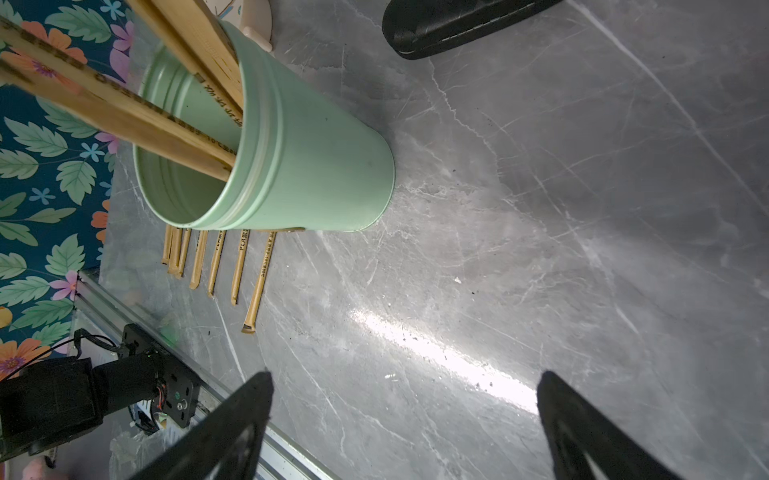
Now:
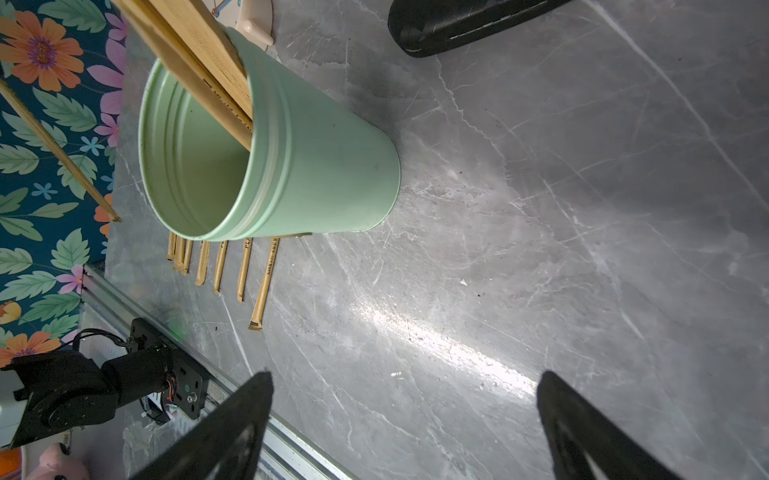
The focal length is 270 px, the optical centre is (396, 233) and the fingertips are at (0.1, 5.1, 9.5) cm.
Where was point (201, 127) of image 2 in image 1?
[196, 122]
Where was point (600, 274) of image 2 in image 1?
[593, 269]
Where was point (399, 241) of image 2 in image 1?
[394, 240]
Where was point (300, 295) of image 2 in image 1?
[294, 296]
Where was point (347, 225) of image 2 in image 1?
[342, 223]
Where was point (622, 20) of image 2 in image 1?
[607, 21]
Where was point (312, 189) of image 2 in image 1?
[306, 182]
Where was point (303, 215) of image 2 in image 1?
[297, 208]
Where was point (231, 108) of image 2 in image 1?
[225, 103]
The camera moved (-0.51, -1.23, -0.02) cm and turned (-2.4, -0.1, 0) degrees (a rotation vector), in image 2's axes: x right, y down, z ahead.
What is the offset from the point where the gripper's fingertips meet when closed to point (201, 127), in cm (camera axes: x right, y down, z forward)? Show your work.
Same point in image 1: (196, 122)
Lens distortion: small
Without the rotation = (196, 122) rotated by (2.4, 0.1, 0) degrees = (193, 109)
Parallax in y = 109 − 127 = -18 px
Pixels from centre = 109 − 233 = -124 px
Depth = (focal length × move down − pixels from centre × move ahead) ÷ parallax = (270 × (-1.23) − (-124) × (-0.02)) ÷ (-18) = (-332.1 − 2.48) ÷ (-18) = -334.58 ÷ (-18) = 18.6 cm
Right of the camera ≈ -13.5 cm
Down from the camera ≈ -6.9 cm
From the fingertips = (right, down, depth) − fingertips = (-13.5, -6.9, 18.6) − (0.1, 5.1, 9.5) = (-13.6, -12.0, 9.1) cm
Between the fingers? no
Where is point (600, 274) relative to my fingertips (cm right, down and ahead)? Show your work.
Same point in image 1: (593, 269)
Lens distortion: small
Without the rotation = (593, 269) rotated by (2.4, 0.1, 0) degrees = (593, 258)
Parallax in y = 258 − 274 = -16 px
Pixels from centre = 258 − 233 = 25 px
Depth = (focal length × move down − pixels from centre × move ahead) ÷ parallax = (270 × (-1.23) − 25 × (-0.02)) ÷ (-16) = (-332.1 − (-0.5)) ÷ (-16) = -331.6 ÷ (-16) = 20.7 cm
Right of the camera ≈ 15.6 cm
Down from the camera ≈ 3.0 cm
From the fingertips = (right, down, depth) − fingertips = (15.6, 3.0, 20.7) − (0.1, 5.1, 9.5) = (15.5, -2.1, 11.2) cm
Between the fingers? no
